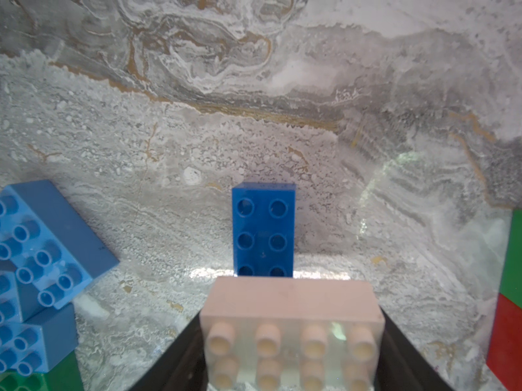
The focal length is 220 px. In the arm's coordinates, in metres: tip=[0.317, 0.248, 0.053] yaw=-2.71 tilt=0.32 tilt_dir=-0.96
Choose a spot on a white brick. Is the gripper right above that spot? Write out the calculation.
White brick: pixel (292, 302)
Going straight down, the gripper lands at: (289, 316)
Gap right in the picture ≈ 0.002 m
Gap up in the picture ≈ 0.018 m
Picture right, in the arm's axes = (cos(yaw), sin(yaw)) = (cos(-2.71), sin(-2.71)) = (-0.908, -0.418)
Picture up, in the arm's axes = (-sin(yaw), cos(yaw)) = (0.418, -0.908)
Move = gap right × picture right + gap up × picture up = 0.002 × (-0.908, -0.418) + 0.018 × (0.418, -0.908) = (0.006, -0.017) m
Goal = tip + move = (0.317, 0.248) + (0.006, -0.017) = (0.323, 0.231) m
Distance to move = √(0.006² + (-0.017)²) = 0.018 m
Lined up (within 0.02 m)? 0.018 < 0.02, so yes
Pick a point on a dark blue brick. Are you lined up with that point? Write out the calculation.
Dark blue brick: pixel (263, 229)
Going straight down, the gripper lands at: (289, 316)
Gap right in the picture ≈ -0.015 m
Gap up in the picture ≈ 0.030 m
Picture right, in the arm's axes = (cos(yaw), sin(yaw)) = (cos(-2.71), sin(-2.71)) = (-0.908, -0.418)
Picture up, in the arm's axes = (-sin(yaw), cos(yaw)) = (0.418, -0.908)
Move = gap right × picture right + gap up × picture up = -0.015 × (-0.908, -0.418) + 0.030 × (0.418, -0.908) = (0.026, -0.021) m
Goal = tip + move = (0.317, 0.248) + (0.026, -0.021) = (0.343, 0.227) m
Distance to move = √(0.026² + (-0.021)²) = 0.033 m
Lined up (within 0.02 m)? 0.033 ≥ 0.02, so no
